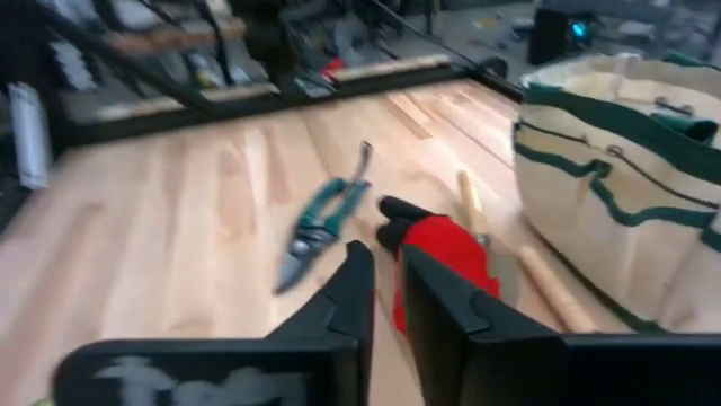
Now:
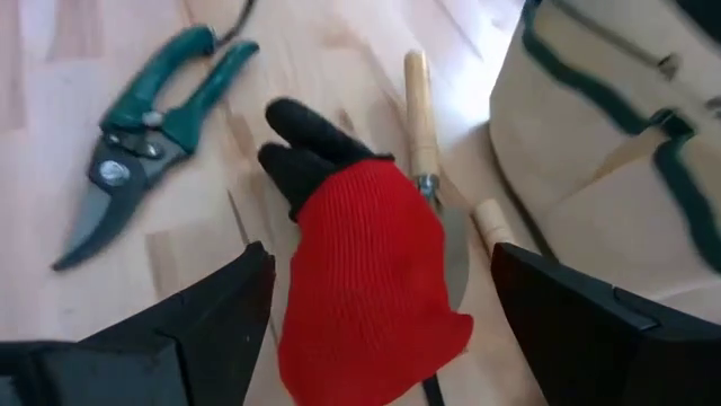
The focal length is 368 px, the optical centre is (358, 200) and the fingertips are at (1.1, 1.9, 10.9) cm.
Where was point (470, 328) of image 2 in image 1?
[497, 284]
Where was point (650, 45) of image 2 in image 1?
[573, 133]
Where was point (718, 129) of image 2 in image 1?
[618, 162]
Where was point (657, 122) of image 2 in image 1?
[590, 166]
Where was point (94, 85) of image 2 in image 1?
[286, 213]
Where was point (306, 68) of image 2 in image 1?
[400, 192]
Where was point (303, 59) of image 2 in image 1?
[397, 187]
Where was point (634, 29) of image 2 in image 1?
[563, 129]
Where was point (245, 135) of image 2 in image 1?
[365, 228]
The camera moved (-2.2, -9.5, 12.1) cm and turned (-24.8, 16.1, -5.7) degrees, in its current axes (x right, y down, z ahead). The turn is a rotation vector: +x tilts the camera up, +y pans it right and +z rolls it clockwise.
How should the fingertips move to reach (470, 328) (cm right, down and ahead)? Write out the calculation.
In image 1: (497, 284)
Lens distortion: small
Corrected for the turn = (497, 284) rotated by (24.8, -16.1, 5.7) degrees = (385, 129)
Parallax in y = 129 - 328 = -199 px
Pixels from centre = 129 - 200 = -71 px
Depth = (focal length · move down - pixels from centre · move ahead) / parallax = (368 · (-9.5) - (-71) · 12.1) / (-199) = (-3496 - (-859.1)) / (-199) = -2636.9 / (-199) = 13.3 cm
Right of the camera = (x - centre x) · depth / focal length = (470 - 358) · 13.3 / 368 = 4.0 cm
Down from the camera = (y - centre y) · depth / focal length = (328 - 200) · 13.3 / 368 = 4.6 cm
Offset = (right, down, depth) - fingertips = (4.0, 4.6, 13.3) - (1.1, 1.9, 10.9) = (2.9, 2.7, 2.4) cm
Would closing now pinch that exact spot? no
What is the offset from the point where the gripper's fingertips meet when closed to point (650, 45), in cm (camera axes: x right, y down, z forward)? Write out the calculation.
In image 1: (573, 133)
Lens distortion: small
Corrected for the turn = (573, 133) rotated by (24.8, -16.1, 5.7) degrees = (487, -17)
Parallax in x = 487 - 650 = -163 px
Pixels from centre = 487 - 358 = 129 px
Depth = (focal length · move right - pixels from centre · move ahead) / parallax = (368 · (-2.2) - 129 · 12.1) / (-163) = (-809.6 - 1560.9) / (-163) = -2370.5 / (-163) = 14.5 cm
Right of the camera ≈ 11.7 cm
Down from the camera ≈ -6.2 cm
Offset = (right, down, depth) - fingertips = (11.7, -6.2, 14.5) - (1.1, 1.9, 10.9) = (10.6, -8.1, 3.6) cm
Would closing now pinch that exact spot? no
